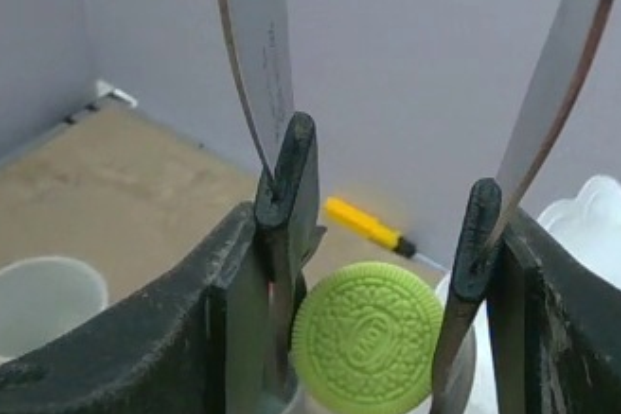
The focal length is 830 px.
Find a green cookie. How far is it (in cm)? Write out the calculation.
Position in the image: (364, 335)
Endpoints: (294, 329), (433, 352)
Size in pixels = √((433 - 294)² + (352 - 329)²) = 141 px
Real size ≈ 2.2 cm
Depth = focal length × real size / size in pixels = 830 × 2.2 / 141 = 13.0 cm
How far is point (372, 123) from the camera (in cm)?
71.2
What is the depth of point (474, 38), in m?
0.618
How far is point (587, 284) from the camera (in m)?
0.102
